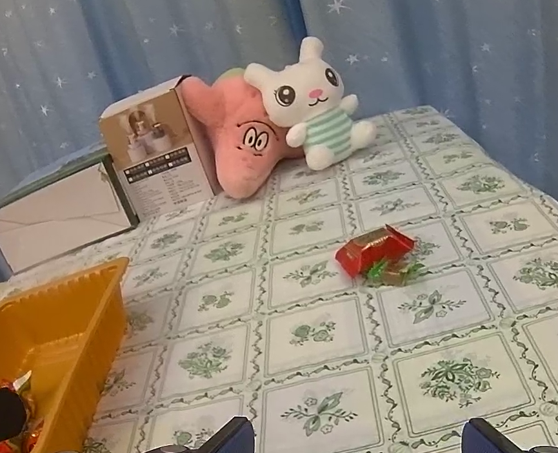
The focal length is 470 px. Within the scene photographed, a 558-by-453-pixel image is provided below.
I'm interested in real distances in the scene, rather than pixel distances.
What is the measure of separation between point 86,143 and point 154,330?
766 mm

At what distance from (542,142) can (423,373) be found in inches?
29.13

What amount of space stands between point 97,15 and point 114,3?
0.212ft

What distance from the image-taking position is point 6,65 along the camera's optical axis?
1054 millimetres

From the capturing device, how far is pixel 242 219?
0.64 metres

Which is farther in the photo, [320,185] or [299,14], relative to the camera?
[299,14]

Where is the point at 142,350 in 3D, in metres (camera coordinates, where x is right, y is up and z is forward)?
(-0.141, -0.120, 0.466)

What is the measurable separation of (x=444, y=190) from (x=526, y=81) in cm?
46.7

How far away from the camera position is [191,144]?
72.0cm

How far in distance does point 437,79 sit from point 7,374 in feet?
2.79

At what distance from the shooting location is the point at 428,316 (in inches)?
14.55

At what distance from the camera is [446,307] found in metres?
0.37

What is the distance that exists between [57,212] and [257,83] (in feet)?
1.25

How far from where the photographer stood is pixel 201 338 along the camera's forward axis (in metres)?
0.45

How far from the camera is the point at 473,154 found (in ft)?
1.93

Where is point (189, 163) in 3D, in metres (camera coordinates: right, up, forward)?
(-0.138, 0.098, 0.733)

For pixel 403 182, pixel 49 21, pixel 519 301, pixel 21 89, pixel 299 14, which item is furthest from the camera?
pixel 21 89

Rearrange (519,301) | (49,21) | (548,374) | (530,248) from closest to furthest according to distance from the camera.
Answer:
(548,374), (519,301), (530,248), (49,21)

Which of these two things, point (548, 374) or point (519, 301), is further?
point (519, 301)

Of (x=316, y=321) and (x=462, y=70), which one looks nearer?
(x=316, y=321)

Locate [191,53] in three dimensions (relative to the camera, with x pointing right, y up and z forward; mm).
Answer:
(-190, 368, 965)

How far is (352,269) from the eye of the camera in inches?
17.22

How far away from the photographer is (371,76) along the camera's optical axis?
0.84m
